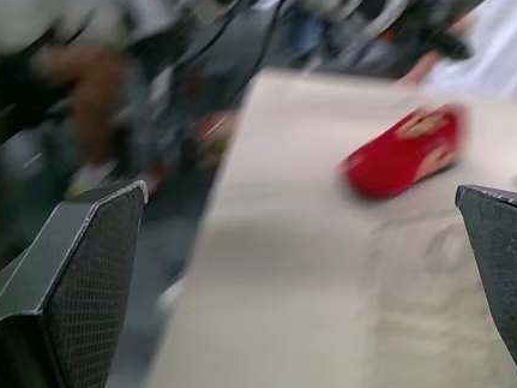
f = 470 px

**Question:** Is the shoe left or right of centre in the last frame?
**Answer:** right

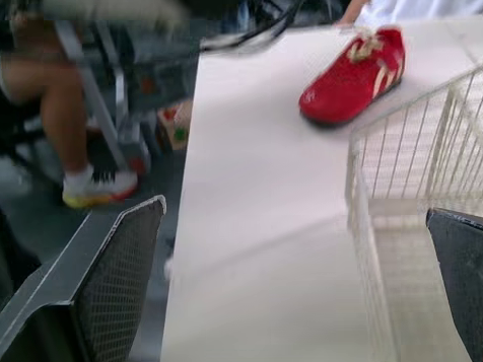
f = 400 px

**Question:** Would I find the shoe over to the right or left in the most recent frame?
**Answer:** right

